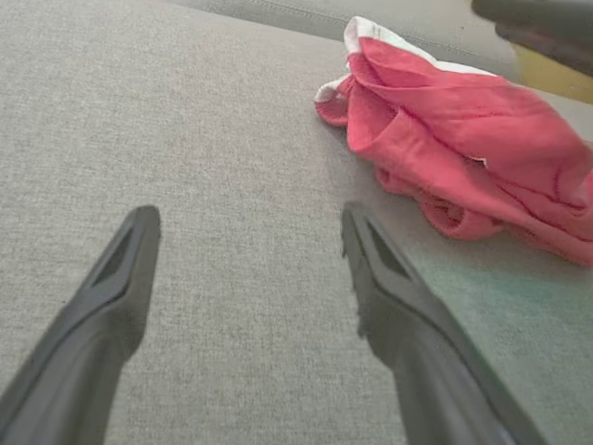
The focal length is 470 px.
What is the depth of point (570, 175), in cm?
23.5
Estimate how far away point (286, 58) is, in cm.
38.2
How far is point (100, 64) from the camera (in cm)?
30.0
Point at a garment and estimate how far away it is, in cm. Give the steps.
Position in the image: (479, 149)
Opposite edges: (437, 231), (503, 77)
Size in the image = √((503 − 437)² + (231 − 77)²) = 168 px
Actual size ≈ 9.0 cm
Depth = focal length × actual size ÷ size in the image = 470 × 9.0 ÷ 168 = 25.2 cm
